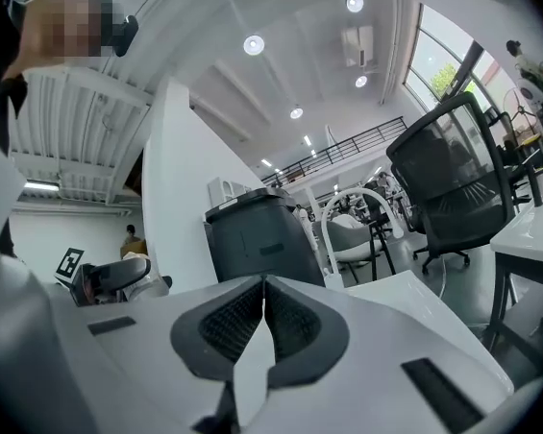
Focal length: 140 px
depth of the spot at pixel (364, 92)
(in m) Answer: 4.16 m, roughly.
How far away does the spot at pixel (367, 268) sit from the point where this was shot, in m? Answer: Roughly 1.60 m.
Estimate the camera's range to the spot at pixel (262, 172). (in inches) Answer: About 256 in from the camera.
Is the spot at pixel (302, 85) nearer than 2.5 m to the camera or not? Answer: No
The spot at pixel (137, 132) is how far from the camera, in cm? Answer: Roughly 119 cm.
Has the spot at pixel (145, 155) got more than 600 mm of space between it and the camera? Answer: Yes
